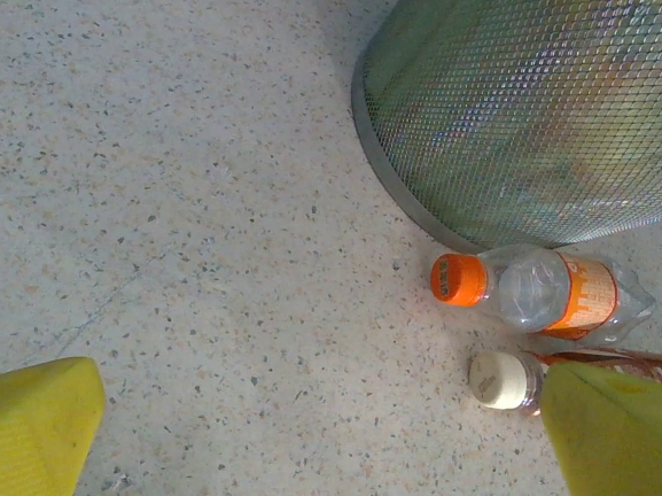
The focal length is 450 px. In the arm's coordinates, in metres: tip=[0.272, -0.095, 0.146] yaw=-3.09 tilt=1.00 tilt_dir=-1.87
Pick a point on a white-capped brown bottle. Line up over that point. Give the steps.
White-capped brown bottle: at (503, 379)
Going straight down, the gripper lands at: (182, 406)
Gap right in the image ≈ 0.172 m
Gap up in the image ≈ 0.018 m
Image right, in the arm's axes = (cos(yaw), sin(yaw)) = (cos(-3.09), sin(-3.09)) = (-0.999, -0.052)
Image up, in the arm's axes = (-sin(yaw), cos(yaw)) = (0.052, -0.999)
Move = gap right * image right + gap up * image up = 0.172 * (-0.999, -0.052) + 0.018 * (0.052, -0.999) = (-0.171, -0.027) m
New position = tip + move = (0.272, -0.095) + (-0.171, -0.027) = (0.101, -0.122) m
Length of the move = sqrt((-0.171)^2 + (-0.027)^2) = 0.173 m
Lined up already (within 0.02 m)? 0.173 >= 0.02, so no
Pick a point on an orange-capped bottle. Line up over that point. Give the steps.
Orange-capped bottle: at (544, 289)
Going straight down, the gripper lands at: (182, 406)
Gap right in the image ≈ 0.191 m
Gap up in the image ≈ 0.066 m
Image right, in the arm's axes = (cos(yaw), sin(yaw)) = (cos(-3.09), sin(-3.09)) = (-0.999, -0.052)
Image up, in the arm's axes = (-sin(yaw), cos(yaw)) = (0.052, -0.999)
Move = gap right * image right + gap up * image up = 0.191 * (-0.999, -0.052) + 0.066 * (0.052, -0.999) = (-0.187, -0.076) m
New position = tip + move = (0.272, -0.095) + (-0.187, -0.076) = (0.085, -0.171) m
Length of the move = sqrt((-0.187)^2 + (-0.076)^2) = 0.202 m
Lined up already (within 0.02 m)? 0.202 >= 0.02, so no
